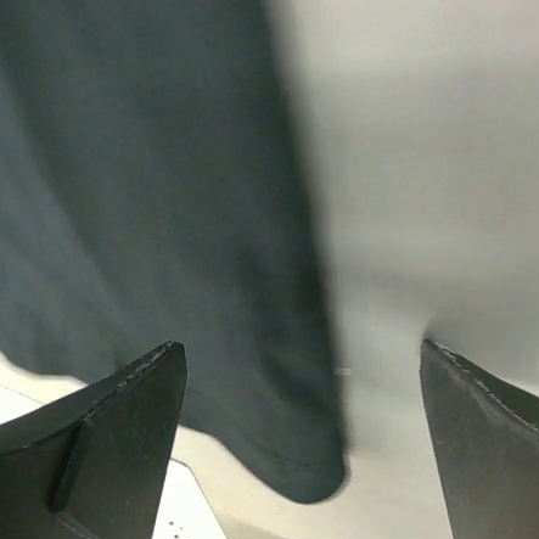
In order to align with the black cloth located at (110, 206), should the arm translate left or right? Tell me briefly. Confirmed: left.
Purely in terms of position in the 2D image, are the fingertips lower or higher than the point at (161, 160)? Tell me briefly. In the 2D image, the fingertips appear lower than the point at (161, 160).
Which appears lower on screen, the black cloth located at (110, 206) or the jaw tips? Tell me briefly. The jaw tips are lower in the photo.
